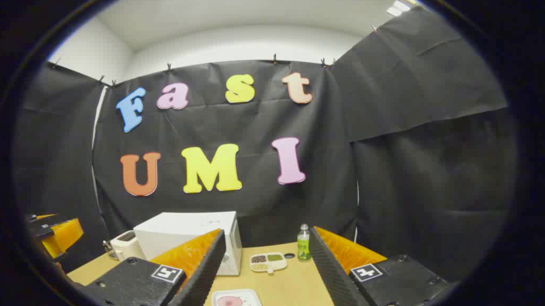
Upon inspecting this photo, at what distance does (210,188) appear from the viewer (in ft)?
2.973

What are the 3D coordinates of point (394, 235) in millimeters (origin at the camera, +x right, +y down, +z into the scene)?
(683, 487, 639)

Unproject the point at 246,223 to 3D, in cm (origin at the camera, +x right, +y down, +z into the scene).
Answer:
(-14.4, 46.0, 88.9)

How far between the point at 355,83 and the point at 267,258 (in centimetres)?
125.7

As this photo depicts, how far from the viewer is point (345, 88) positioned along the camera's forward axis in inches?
40.88

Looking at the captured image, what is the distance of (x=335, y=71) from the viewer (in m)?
1.117

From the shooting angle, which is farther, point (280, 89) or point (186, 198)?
point (280, 89)

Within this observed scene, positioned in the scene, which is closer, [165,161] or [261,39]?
[165,161]

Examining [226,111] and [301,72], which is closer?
[226,111]

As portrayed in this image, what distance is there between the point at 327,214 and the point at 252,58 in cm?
136.1

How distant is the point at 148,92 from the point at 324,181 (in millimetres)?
1388

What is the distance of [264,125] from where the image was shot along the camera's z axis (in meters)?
1.019

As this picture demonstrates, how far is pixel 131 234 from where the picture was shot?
501 millimetres

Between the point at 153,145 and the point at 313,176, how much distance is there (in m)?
1.016

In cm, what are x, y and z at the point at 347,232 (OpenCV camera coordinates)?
(52.5, 60.1, 95.9)

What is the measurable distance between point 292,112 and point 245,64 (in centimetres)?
54.9

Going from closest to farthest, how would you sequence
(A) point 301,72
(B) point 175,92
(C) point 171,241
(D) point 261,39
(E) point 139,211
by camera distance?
1. (C) point 171,241
2. (E) point 139,211
3. (B) point 175,92
4. (A) point 301,72
5. (D) point 261,39

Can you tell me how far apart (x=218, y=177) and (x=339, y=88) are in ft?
3.537

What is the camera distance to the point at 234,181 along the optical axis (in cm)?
93.6

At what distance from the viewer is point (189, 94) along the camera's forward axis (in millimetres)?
974

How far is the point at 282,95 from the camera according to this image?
3.518ft

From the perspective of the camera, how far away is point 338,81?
3.585ft

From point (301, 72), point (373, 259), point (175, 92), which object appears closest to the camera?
point (373, 259)
